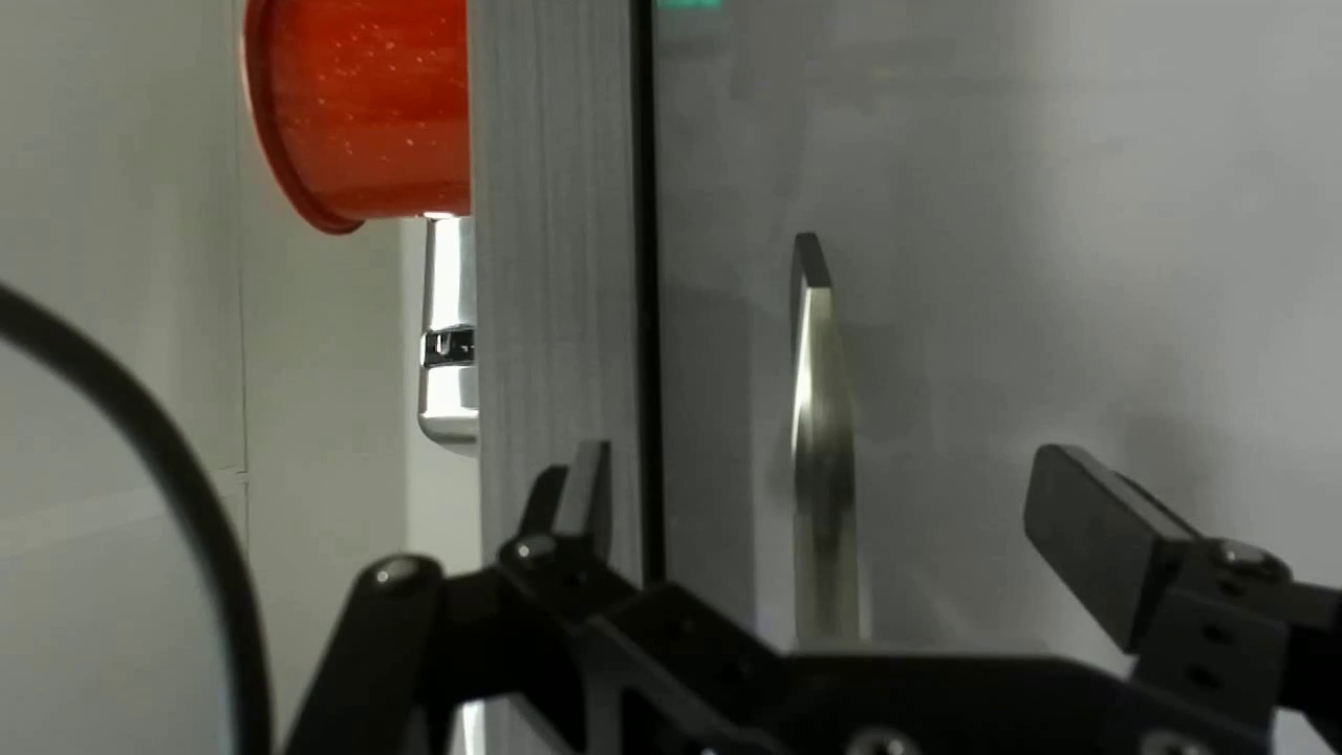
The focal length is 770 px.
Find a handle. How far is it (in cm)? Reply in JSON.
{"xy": [822, 450], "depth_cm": 17.7}
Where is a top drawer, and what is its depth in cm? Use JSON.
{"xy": [934, 335], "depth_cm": 19.9}
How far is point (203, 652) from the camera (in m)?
0.781
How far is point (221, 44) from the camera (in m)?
0.824
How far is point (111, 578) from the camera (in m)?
0.673
